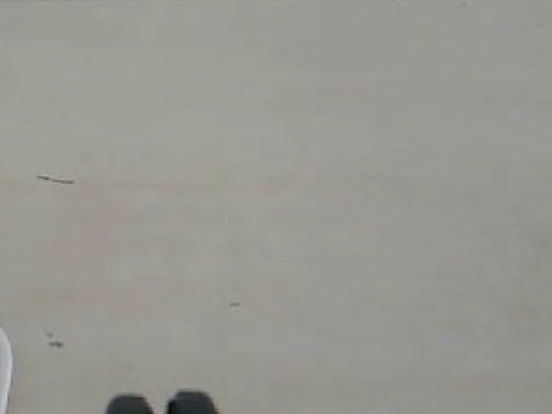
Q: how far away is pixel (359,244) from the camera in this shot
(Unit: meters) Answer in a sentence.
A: The camera is separated from pixel (359,244) by 0.438 m.
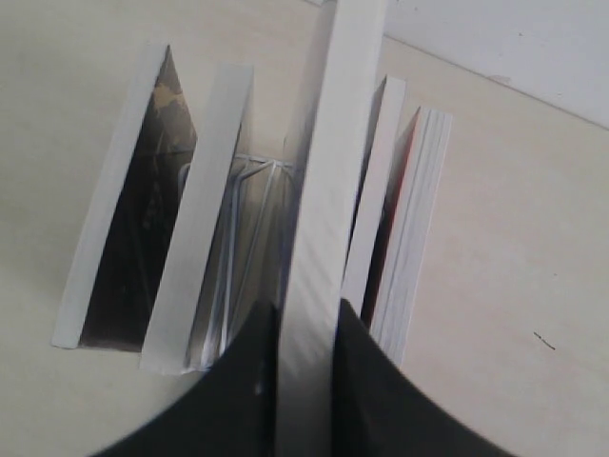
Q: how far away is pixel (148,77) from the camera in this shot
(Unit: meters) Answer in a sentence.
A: The camera is separated from pixel (148,77) by 0.225 m.
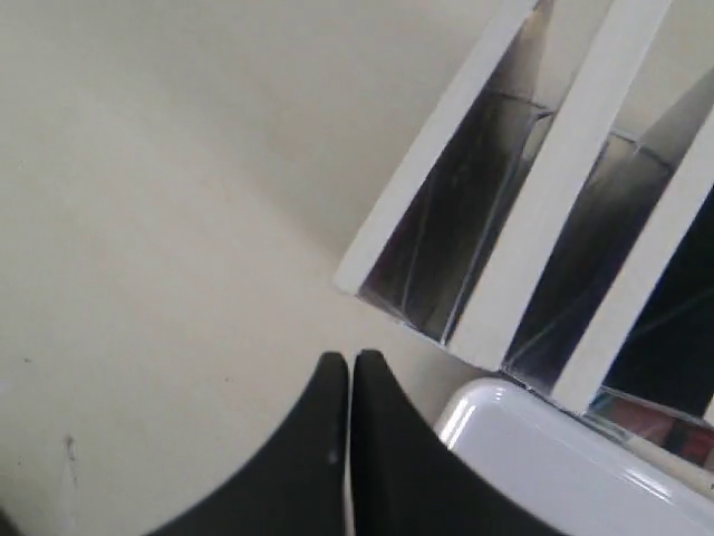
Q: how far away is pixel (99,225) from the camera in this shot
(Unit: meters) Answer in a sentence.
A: The camera is separated from pixel (99,225) by 0.451 m.
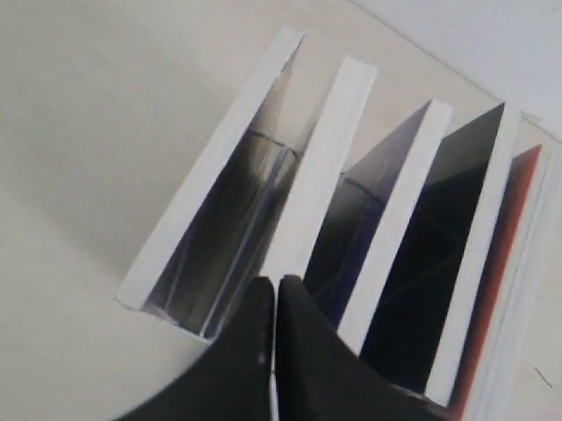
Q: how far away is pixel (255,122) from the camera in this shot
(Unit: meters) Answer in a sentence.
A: The camera is separated from pixel (255,122) by 0.206 m.
